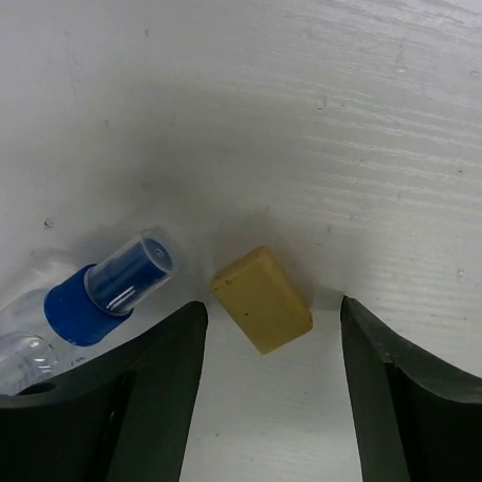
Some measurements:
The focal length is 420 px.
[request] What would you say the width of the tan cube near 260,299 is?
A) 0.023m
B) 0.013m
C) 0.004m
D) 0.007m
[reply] A
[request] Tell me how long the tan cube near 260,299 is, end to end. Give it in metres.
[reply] 0.034m.
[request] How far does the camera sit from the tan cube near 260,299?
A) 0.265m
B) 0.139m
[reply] B
